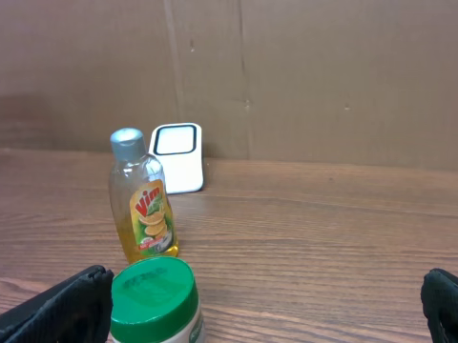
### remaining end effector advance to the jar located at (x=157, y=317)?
About 7.5 cm.

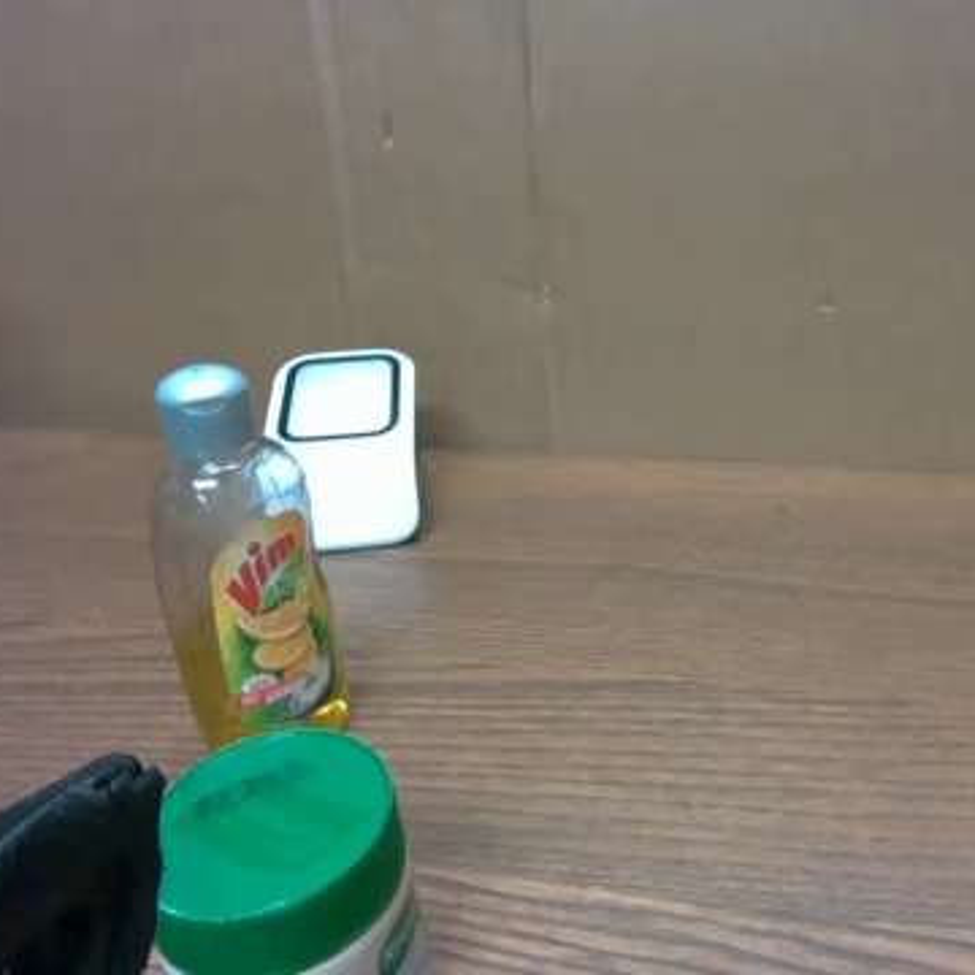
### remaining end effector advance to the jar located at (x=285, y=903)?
About 7.5 cm.

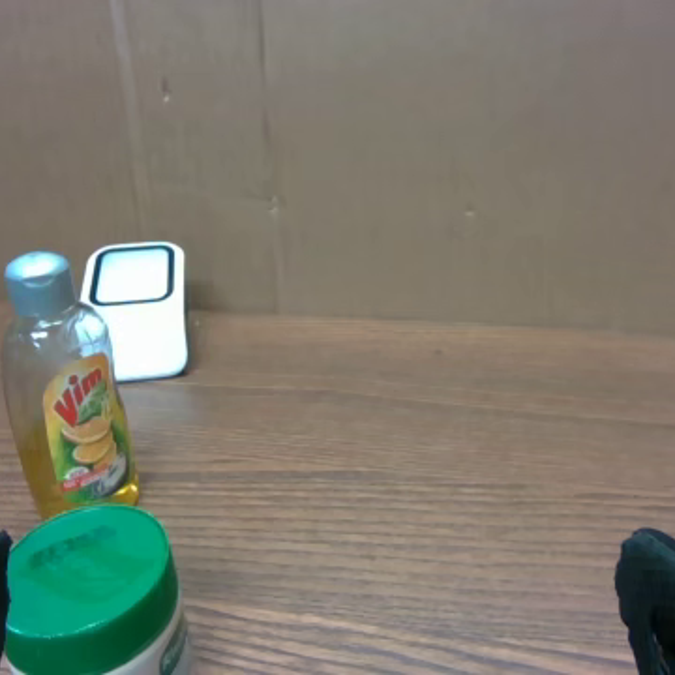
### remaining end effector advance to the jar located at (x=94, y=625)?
About 7.5 cm.

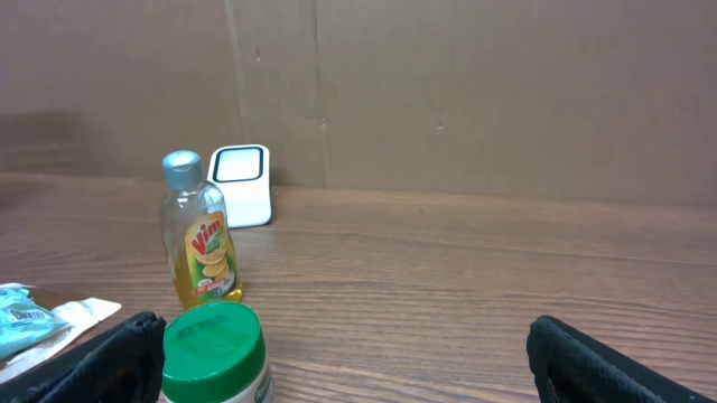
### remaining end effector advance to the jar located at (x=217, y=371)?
About 7.7 cm.

